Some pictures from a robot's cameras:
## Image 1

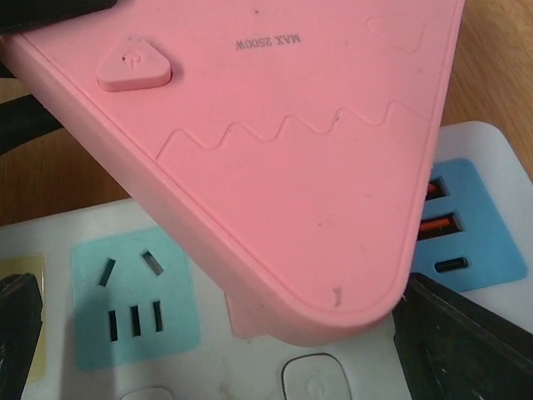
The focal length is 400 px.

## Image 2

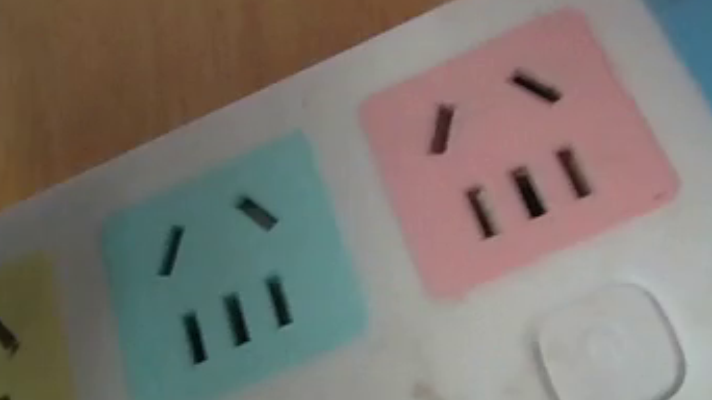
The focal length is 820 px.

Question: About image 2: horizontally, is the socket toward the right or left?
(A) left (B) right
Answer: B

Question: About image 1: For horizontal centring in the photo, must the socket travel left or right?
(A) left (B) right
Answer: B

